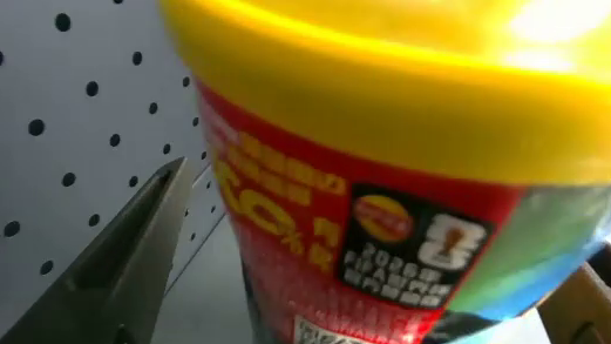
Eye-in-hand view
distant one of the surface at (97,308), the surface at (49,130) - the surface at (49,130)
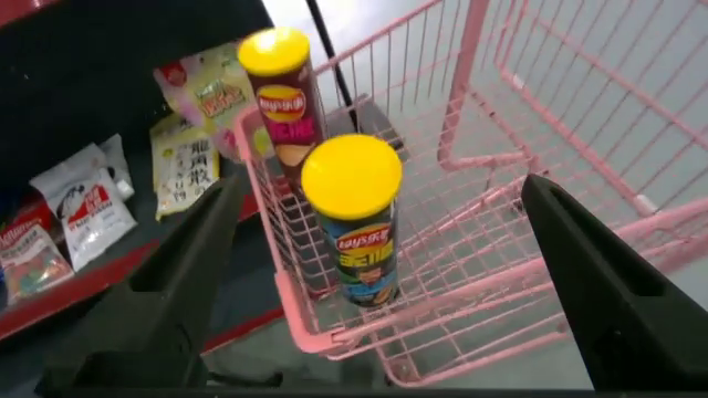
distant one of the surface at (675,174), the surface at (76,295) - the surface at (675,174)
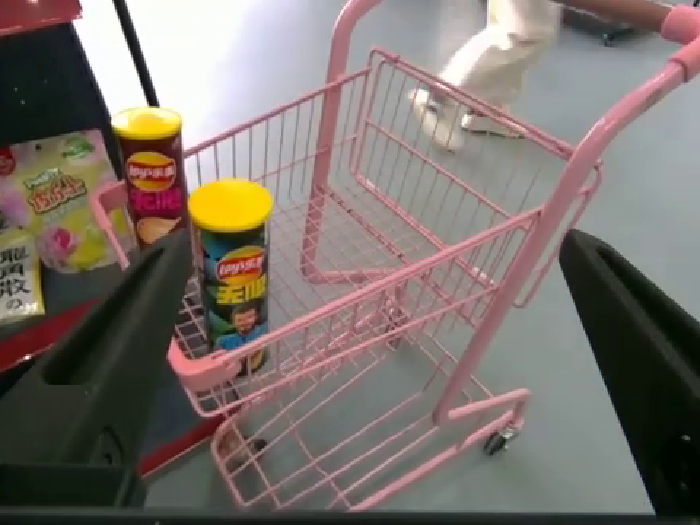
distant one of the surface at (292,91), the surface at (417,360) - the surface at (292,91)
